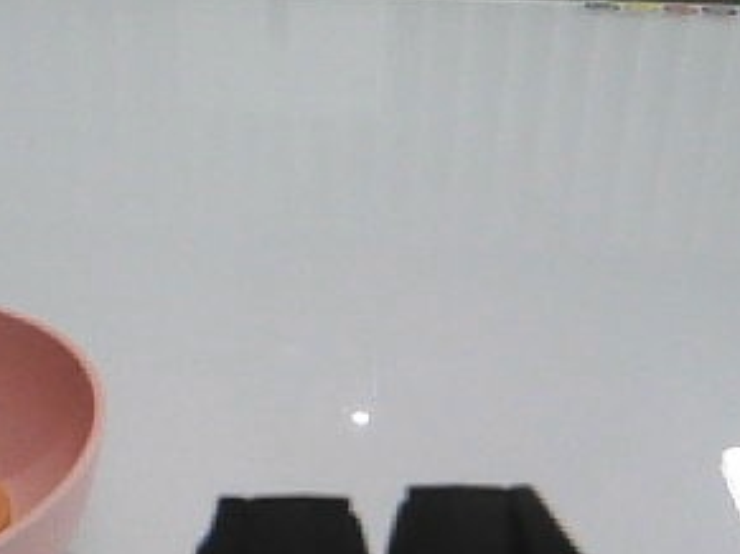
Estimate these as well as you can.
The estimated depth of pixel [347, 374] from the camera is 463 millimeters.
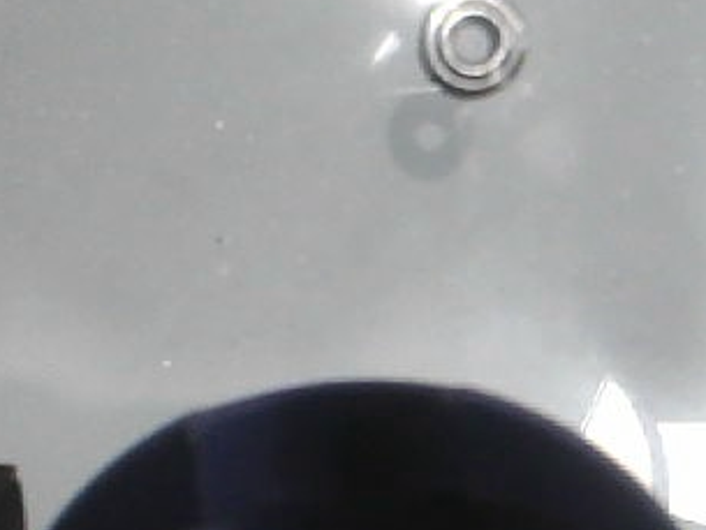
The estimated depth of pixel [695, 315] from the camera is 144 millimeters.
